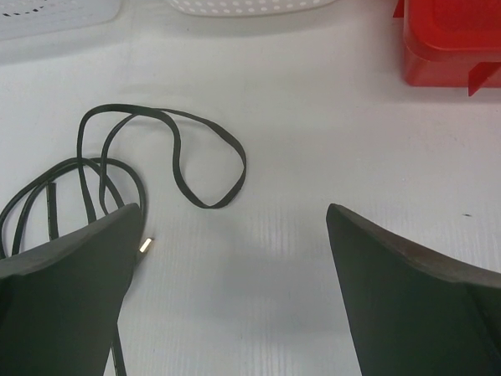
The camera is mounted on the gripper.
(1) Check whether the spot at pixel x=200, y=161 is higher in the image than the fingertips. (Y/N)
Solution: Y.
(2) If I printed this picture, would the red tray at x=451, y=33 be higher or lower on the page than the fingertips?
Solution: Higher.
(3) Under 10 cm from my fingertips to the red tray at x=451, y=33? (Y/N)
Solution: N.
